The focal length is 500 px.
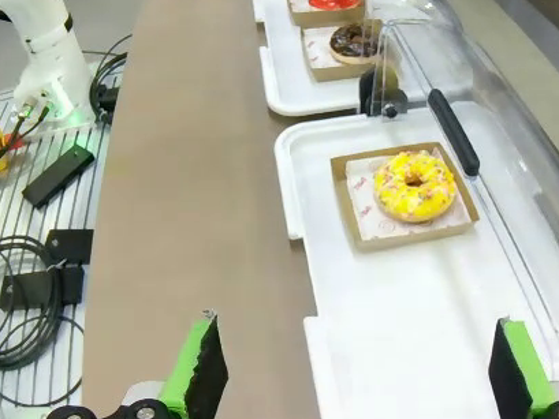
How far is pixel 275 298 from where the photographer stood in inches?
20.30

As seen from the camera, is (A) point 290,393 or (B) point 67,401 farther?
(B) point 67,401

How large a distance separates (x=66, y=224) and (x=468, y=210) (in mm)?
646

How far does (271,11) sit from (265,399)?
69.9 centimetres

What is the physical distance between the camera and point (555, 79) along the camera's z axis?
6.505ft

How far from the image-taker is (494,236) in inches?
20.51

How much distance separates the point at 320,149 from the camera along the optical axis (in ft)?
2.055

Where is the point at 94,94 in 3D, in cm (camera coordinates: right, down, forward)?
(-39.3, -23.6, 98.1)

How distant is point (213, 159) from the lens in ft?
2.157

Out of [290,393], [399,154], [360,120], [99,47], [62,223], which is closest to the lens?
[290,393]

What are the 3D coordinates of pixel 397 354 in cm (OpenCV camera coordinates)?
(10.9, 13.8, 44.7)

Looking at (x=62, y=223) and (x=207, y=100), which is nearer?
(x=207, y=100)

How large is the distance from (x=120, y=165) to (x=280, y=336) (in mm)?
345

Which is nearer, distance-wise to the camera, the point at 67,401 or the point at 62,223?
the point at 67,401

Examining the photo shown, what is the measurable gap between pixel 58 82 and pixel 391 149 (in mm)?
705

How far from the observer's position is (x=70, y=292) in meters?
0.708

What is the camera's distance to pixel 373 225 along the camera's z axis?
21.68 inches

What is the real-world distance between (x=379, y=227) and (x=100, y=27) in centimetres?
264.7

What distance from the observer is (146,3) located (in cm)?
99.8

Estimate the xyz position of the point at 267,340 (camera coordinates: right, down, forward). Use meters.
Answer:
(-0.014, 0.131, 0.486)

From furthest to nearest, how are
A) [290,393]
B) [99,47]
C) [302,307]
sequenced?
1. [99,47]
2. [302,307]
3. [290,393]

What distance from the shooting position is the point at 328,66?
750 millimetres

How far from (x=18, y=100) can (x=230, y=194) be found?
2.048 ft
